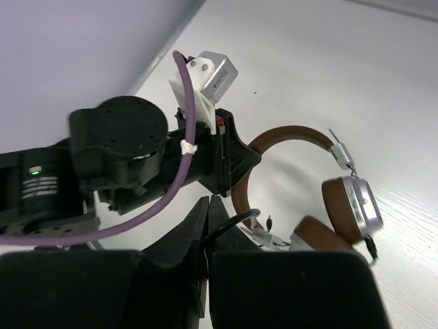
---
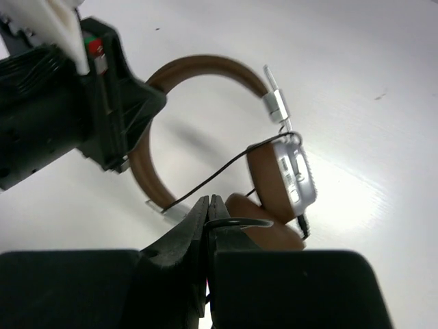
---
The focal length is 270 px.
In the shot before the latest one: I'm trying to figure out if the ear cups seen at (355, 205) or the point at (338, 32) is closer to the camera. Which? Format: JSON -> {"value": "ear cups seen at (355, 205)"}
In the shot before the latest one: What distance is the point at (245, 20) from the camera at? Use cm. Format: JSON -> {"value_cm": 60.4}
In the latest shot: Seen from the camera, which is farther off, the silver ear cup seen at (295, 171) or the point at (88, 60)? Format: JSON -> {"value": "silver ear cup seen at (295, 171)"}
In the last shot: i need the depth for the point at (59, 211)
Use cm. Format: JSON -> {"value_cm": 40.9}
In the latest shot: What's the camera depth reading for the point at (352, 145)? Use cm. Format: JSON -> {"value_cm": 39.8}
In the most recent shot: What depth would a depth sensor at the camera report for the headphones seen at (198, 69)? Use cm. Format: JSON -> {"value_cm": 23.5}
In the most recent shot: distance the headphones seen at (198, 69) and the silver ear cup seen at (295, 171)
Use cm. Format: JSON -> {"value_cm": 12.1}
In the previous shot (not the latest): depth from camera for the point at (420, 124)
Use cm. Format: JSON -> {"value_cm": 41.4}
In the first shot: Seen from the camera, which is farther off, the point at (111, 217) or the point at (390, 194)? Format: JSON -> {"value": "point at (111, 217)"}
